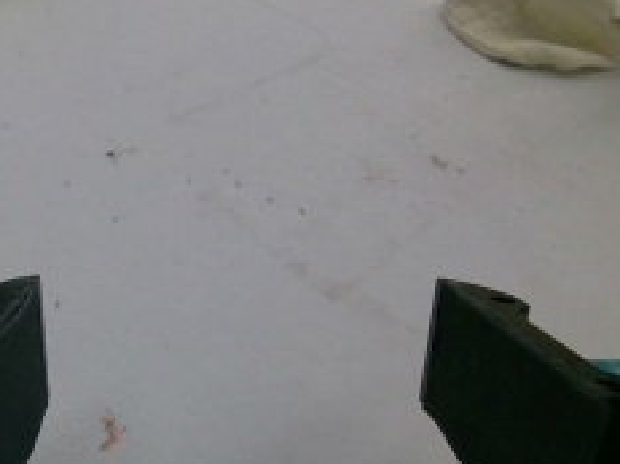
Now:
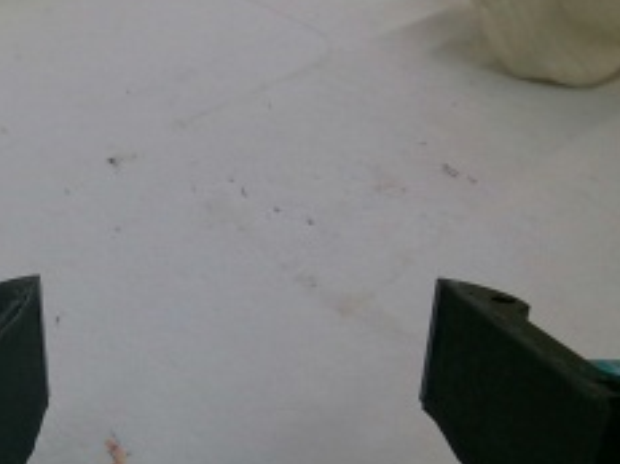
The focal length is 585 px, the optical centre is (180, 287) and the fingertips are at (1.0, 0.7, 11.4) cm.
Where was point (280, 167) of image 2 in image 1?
[273, 159]
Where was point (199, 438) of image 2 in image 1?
[192, 415]
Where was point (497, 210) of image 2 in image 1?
[485, 200]
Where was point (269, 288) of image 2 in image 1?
[261, 274]
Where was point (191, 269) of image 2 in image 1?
[186, 257]
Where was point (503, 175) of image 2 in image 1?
[491, 166]
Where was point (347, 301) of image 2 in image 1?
[336, 287]
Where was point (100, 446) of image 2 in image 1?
[96, 423]
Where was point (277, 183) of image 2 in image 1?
[270, 175]
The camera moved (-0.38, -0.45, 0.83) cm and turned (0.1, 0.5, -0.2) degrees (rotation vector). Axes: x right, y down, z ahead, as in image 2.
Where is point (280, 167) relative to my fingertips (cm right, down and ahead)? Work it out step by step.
In image 1: (273, 159)
Lens distortion: small
With the camera's turn undone = (273, 159) rotated by (-0.1, -0.5, 0.2) degrees = (268, 161)
Disparity in x = 268 − 280 = -12 px
Pixels from centre = 268 − 180 = 88 px
Depth = (focal length × move right − pixels from centre × move ahead) / disparity = (585 × (-0.38) − 88 × 0.83) / (-12) = (-222.3 − 73.04) / (-12) = -295.34 / (-12) = 24.6 cm
Right of the camera = (x − centre x) × depth / focal length = (280 − 180) × 24.6 / 585 = 4.2 cm
Down from the camera = (y − centre y) × depth / focal length = (167 − 287) × 24.6 / 585 = -5.0 cm
Offset = (right, down, depth) − fingertips = (4.2, -5.0, 24.6) − (1.0, 0.7, 11.4) = (3.2, -5.7, 13.2) cm
Would closing now pinch that exact spot? no
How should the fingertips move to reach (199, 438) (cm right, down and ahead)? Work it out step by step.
In image 1: (192, 415)
Lens distortion: small
With the camera's turn undone = (192, 415) rotated by (-0.1, -0.5, 0.2) degrees = (186, 416)
Disparity in y = 416 − 438 = -22 px
Pixels from centre = 416 − 287 = 129 px
Depth = (focal length × move down − pixels from centre × move ahead) / disparity = (585 × (-0.45) − 129 × 0.83) / (-22) = (-263.25 − 107.07) / (-22) = -370.32 / (-22) = 16.8 cm
Right of the camera = (x − centre x) × depth / focal length = (199 − 180) × 16.8 / 585 = 0.5 cm
Down from the camera = (y − centre y) × depth / focal length = (438 − 287) × 16.8 / 585 = 4.3 cm
Offset = (right, down, depth) − fingertips = (0.5, 4.3, 16.8) − (1.0, 0.7, 11.4) = (-0.5, 3.6, 5.4) cm
Would closing now pinch that exact spot? no
